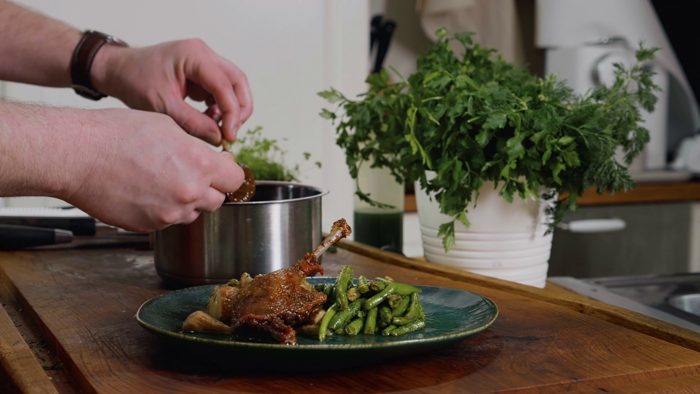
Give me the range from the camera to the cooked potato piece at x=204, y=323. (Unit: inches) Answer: Around 30.7 in
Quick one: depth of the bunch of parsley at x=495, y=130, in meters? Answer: Around 0.977 m
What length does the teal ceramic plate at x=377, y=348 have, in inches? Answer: Around 10.3 in
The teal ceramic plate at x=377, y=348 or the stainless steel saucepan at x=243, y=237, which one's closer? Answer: The teal ceramic plate
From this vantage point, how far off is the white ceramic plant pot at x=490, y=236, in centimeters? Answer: Around 104.5 cm
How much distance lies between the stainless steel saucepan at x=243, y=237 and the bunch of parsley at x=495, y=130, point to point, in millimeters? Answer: Around 257 mm
